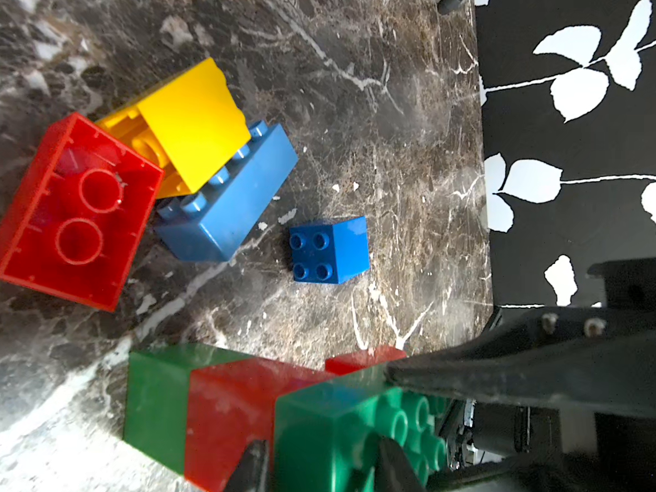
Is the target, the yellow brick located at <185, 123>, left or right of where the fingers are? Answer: left
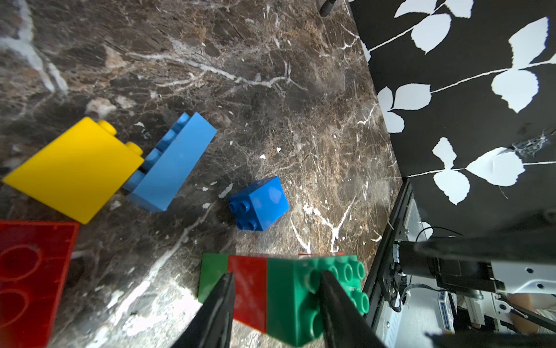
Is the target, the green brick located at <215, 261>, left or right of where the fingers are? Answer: left
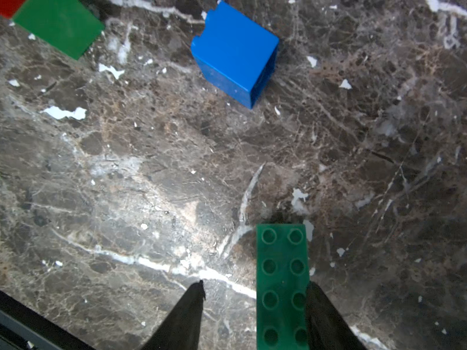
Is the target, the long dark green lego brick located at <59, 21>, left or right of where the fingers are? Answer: left
